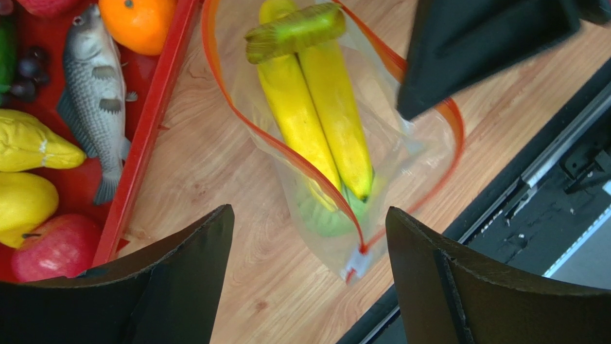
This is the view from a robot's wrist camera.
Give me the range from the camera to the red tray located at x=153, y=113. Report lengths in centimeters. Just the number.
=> 29.7
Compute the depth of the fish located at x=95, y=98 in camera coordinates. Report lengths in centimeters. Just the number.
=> 31.9
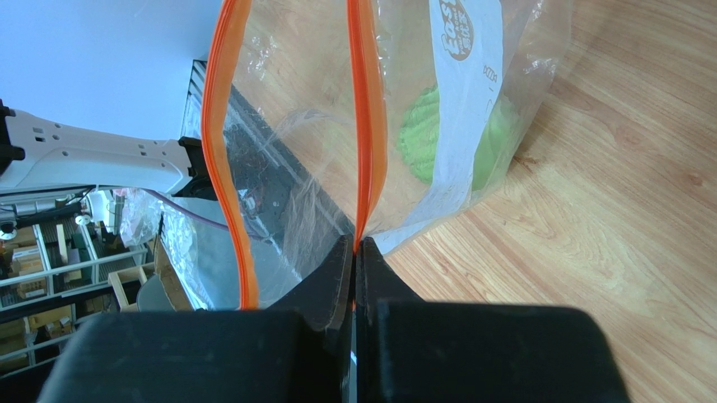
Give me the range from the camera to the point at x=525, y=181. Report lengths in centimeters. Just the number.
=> 32.4
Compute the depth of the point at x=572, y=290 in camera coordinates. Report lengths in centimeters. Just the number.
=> 30.9
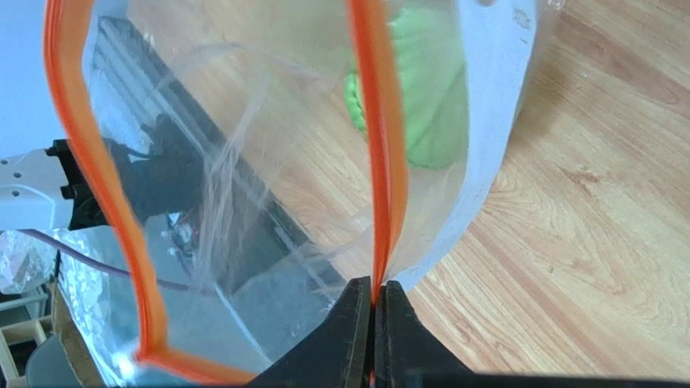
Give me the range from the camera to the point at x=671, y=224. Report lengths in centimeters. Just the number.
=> 27.2
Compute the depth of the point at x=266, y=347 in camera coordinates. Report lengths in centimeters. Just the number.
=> 55.3
